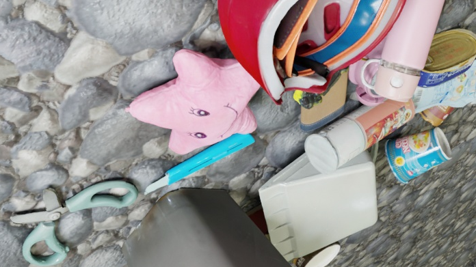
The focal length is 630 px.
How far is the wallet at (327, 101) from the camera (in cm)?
99.1
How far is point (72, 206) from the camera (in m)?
0.830
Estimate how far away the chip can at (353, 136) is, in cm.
106.9
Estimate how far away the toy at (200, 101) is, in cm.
78.0
